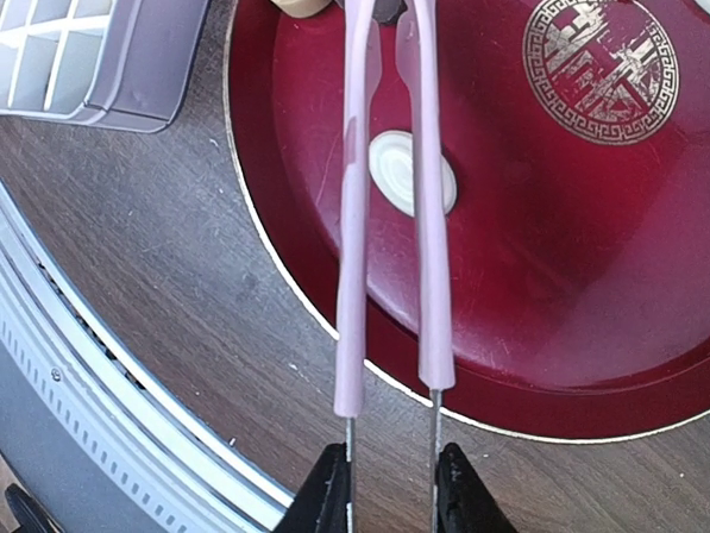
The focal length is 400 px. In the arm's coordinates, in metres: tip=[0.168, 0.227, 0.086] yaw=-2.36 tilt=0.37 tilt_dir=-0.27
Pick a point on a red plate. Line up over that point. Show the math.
Red plate: at (601, 115)
Going straight down, the gripper lands at: (420, 378)
Error right in the image ~ 0.072 m
Error up in the image ~ 0.099 m
Image right, in the arm's axes = (cos(yaw), sin(yaw)) = (cos(-2.36), sin(-2.36)) = (-0.710, -0.704)
Image up, in the arm's axes = (-sin(yaw), cos(yaw)) = (0.704, -0.710)
Move = error right * image right + error up * image up = 0.072 * (-0.710, -0.704) + 0.099 * (0.704, -0.710) = (0.019, -0.121) m
New position = tip + move = (0.168, 0.227) + (0.019, -0.121) = (0.187, 0.106) m
Distance to move = sqrt(0.019**2 + (-0.121)**2) = 0.122 m
Lined up to begin with (within 0.02 m)? 0.122 >= 0.02, so no
